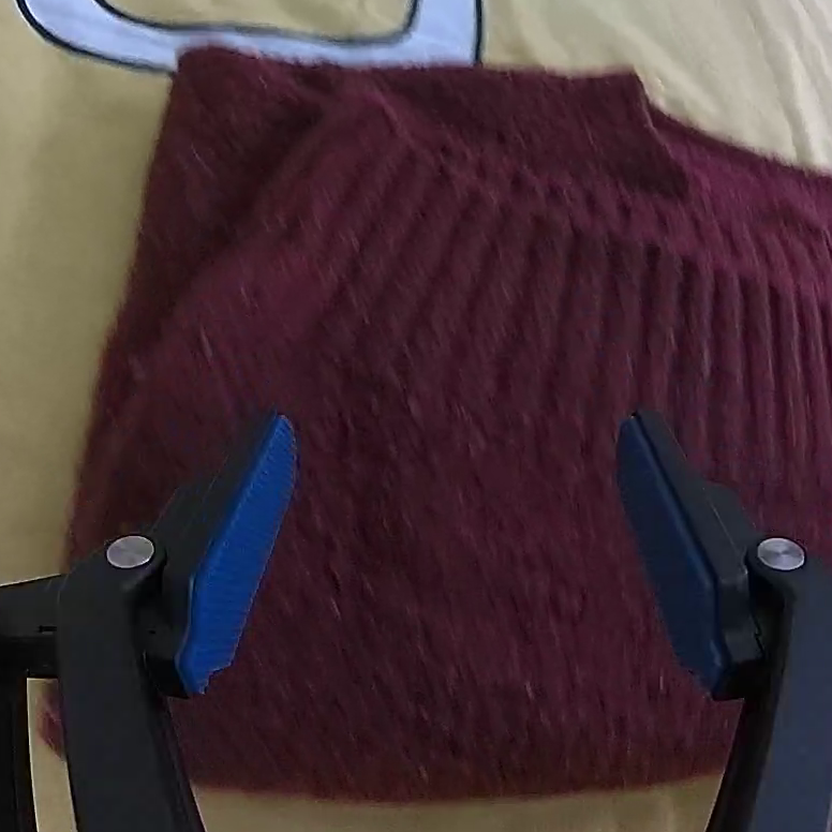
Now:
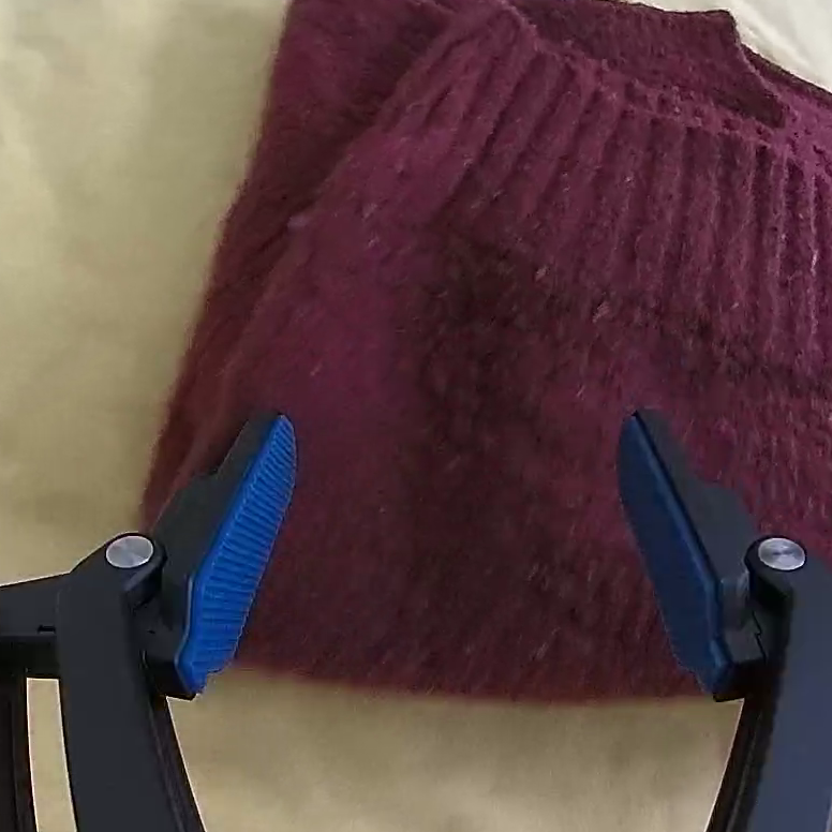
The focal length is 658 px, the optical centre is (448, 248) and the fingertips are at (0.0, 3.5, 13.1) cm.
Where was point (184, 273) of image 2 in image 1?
[72, 397]
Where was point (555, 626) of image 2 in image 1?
[435, 753]
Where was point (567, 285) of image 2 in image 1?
[440, 415]
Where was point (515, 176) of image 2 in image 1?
[386, 295]
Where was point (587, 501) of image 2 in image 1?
[466, 632]
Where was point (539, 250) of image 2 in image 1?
[410, 378]
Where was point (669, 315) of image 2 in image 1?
[547, 438]
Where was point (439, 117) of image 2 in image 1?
[297, 237]
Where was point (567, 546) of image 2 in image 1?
[449, 676]
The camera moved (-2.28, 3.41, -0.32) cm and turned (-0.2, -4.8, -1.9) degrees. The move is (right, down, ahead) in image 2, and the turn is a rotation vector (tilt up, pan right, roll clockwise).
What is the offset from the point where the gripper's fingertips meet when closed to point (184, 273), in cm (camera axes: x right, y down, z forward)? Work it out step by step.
Same point in image 1: (72, 397)
Lens distortion: too large to triangulate
Estimated depth ≈ 19.0 cm
Right of the camera ≈ -8.1 cm
Down from the camera ≈ 0.8 cm
Offset = (right, down, depth) − fingertips = (-8.1, 0.8, 19.0) − (0.0, 3.5, 13.1) = (-8.1, -2.7, 5.9) cm
Would closing now pinch that exact spot? no
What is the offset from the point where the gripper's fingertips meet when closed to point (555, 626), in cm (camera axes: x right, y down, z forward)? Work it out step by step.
Same point in image 1: (435, 753)
Lens distortion: too large to triangulate
Estimated depth ≈ 13.8 cm
Right of the camera ≈ 2.6 cm
Down from the camera ≈ 9.1 cm
Offset = (right, down, depth) − fingertips = (2.6, 9.1, 13.8) − (0.0, 3.5, 13.1) = (2.6, 5.6, 0.7) cm
Would closing now pinch that exact spot? no
